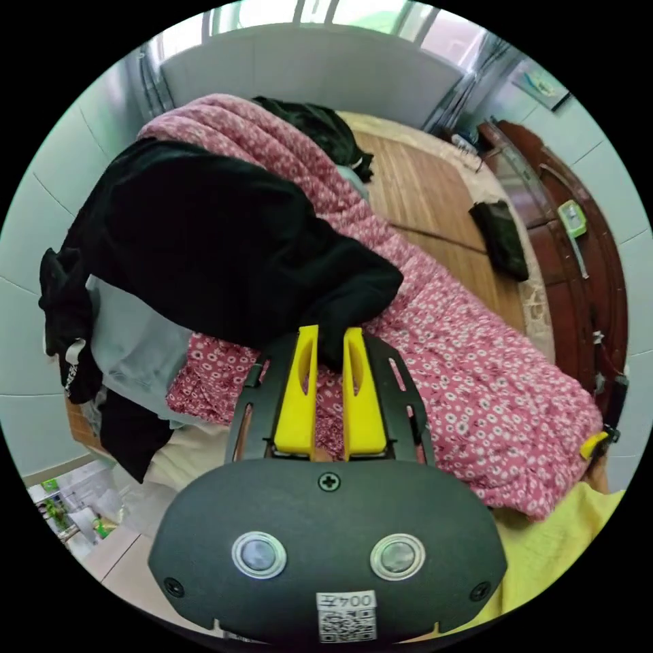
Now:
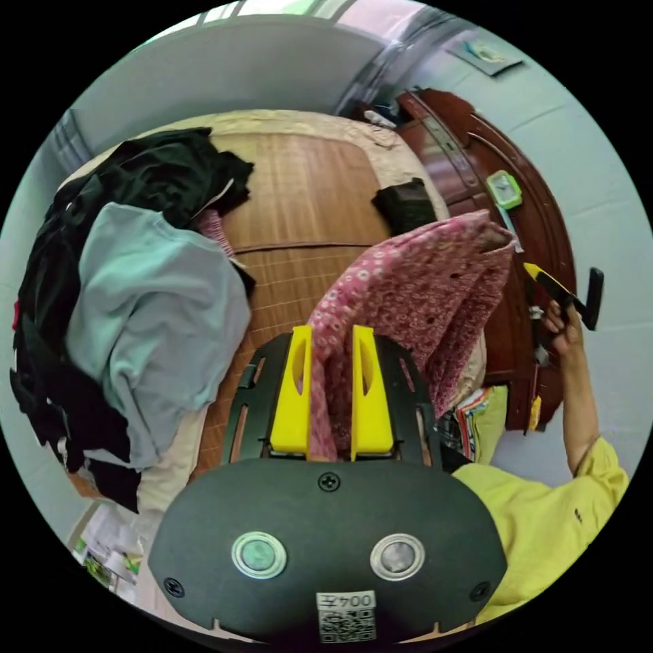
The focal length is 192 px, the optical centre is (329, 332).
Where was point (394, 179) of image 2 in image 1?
[483, 198]
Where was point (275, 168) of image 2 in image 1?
[392, 166]
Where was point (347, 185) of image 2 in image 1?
[449, 195]
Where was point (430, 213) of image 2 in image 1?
[514, 232]
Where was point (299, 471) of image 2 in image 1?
on the gripper
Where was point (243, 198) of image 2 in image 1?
[367, 179]
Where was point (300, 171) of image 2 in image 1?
[412, 174]
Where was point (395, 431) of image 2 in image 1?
on the gripper
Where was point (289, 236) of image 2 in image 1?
[411, 220]
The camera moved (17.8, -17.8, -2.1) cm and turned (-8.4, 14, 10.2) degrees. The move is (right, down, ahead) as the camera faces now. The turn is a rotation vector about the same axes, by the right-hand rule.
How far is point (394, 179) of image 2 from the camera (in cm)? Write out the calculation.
Match in image 1: (483, 198)
Lens distortion: too large to triangulate
Estimated depth ≈ 71.7 cm
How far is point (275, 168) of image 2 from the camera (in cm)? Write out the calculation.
Match in image 1: (392, 166)
Lens distortion: too large to triangulate
Estimated depth ≈ 49.9 cm
